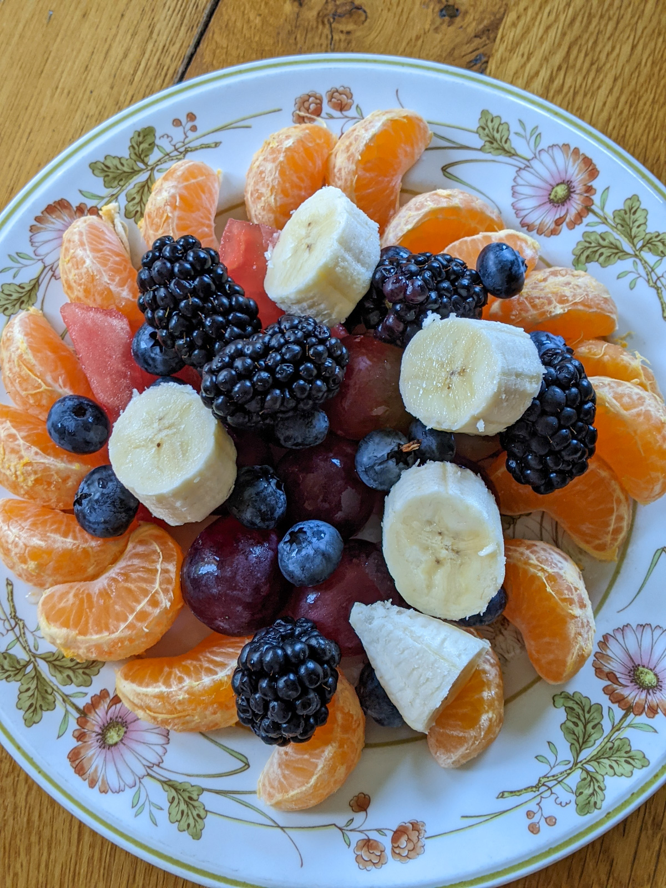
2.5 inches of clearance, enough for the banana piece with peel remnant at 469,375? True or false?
true
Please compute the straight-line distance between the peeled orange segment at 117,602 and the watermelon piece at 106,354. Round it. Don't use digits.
two inches
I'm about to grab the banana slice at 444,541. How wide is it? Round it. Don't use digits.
one inch
